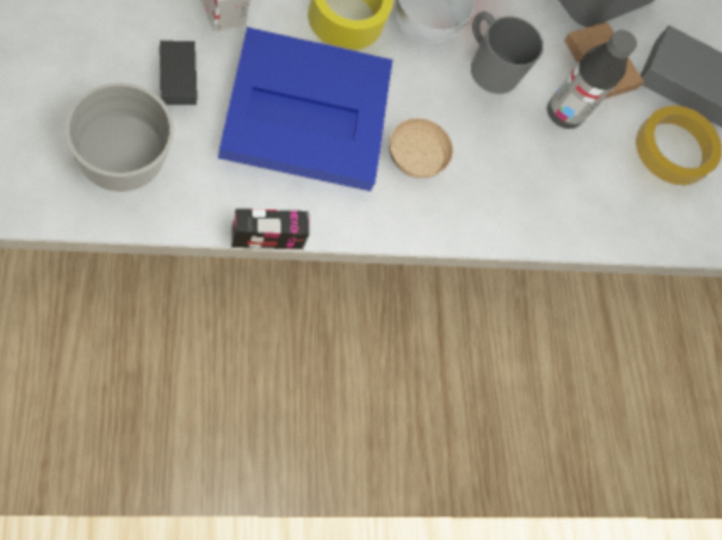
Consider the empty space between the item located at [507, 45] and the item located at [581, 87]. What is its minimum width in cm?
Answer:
4.1
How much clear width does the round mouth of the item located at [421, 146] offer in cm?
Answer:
7.6
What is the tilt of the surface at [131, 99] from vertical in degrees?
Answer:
8
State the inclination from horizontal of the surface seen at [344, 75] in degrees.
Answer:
0
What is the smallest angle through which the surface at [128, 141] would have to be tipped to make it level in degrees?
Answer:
0
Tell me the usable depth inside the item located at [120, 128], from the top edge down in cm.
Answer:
5.4
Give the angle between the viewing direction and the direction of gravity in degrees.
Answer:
24
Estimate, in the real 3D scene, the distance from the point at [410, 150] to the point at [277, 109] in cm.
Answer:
16.9
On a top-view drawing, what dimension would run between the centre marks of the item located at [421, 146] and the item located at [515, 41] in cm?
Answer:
17.1
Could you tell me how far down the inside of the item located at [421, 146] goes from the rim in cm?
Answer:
2.0
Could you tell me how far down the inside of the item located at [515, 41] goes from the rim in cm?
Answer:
6.8
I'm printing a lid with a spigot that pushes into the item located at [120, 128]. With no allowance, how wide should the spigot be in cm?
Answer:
11.0
